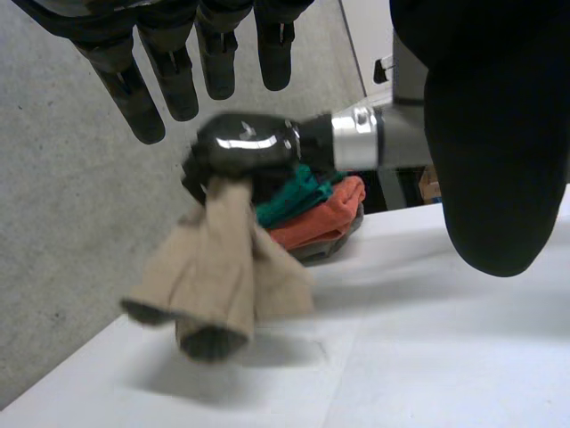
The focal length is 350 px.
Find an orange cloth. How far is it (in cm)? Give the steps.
Pixel: (327, 222)
Endpoints: (315, 207), (337, 238)
Span in pixels = √((337 - 315)² + (238 - 207)²) = 38 px
Physical span ≈ 6.4 cm
Depth = focal length × physical span / span in pixels = 350 × 6.4 / 38 = 58.9 cm
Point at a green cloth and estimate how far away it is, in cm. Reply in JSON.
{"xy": [304, 192], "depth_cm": 57.3}
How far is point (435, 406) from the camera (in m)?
0.300
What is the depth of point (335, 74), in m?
2.097
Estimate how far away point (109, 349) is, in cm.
60.6
